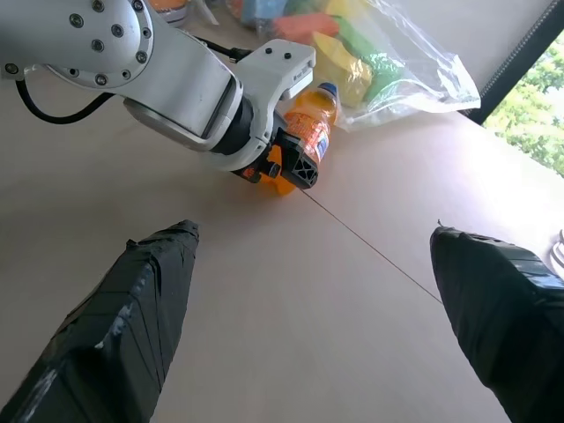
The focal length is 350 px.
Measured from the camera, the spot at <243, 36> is 555 mm away.
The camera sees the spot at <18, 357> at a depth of 213 mm.
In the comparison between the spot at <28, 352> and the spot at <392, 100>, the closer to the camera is the spot at <28, 352>.
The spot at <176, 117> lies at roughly 204 mm from the camera.
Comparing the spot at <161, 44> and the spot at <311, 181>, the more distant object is the spot at <311, 181>.
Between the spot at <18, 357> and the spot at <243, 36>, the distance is 515 mm.
